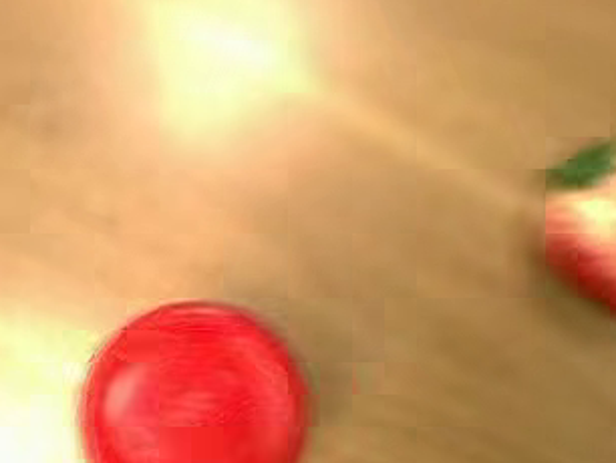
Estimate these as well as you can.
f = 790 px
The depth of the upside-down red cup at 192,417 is 0.22m.
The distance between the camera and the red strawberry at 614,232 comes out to 0.33m.
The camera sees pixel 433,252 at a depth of 0.36m.
